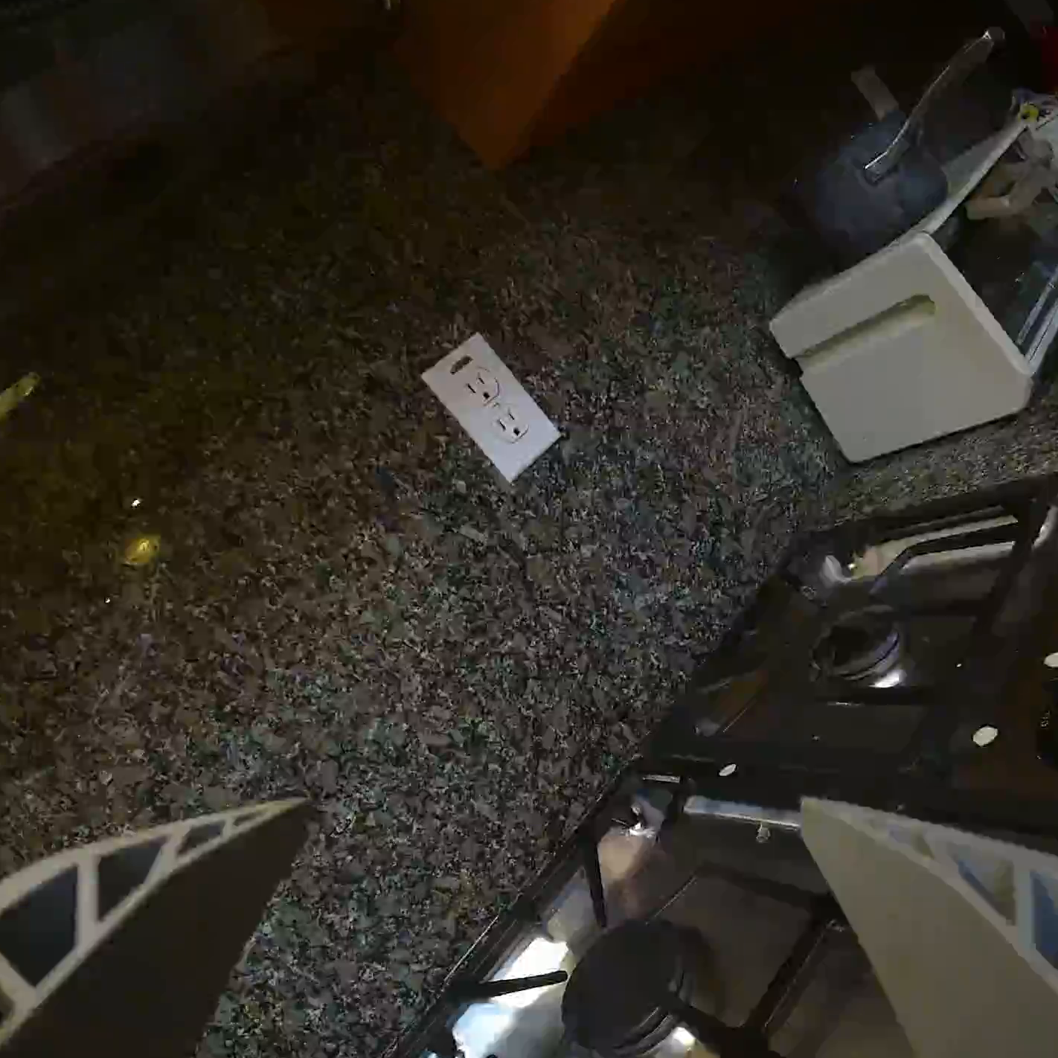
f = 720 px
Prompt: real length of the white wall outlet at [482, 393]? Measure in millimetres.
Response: approx. 112 millimeters

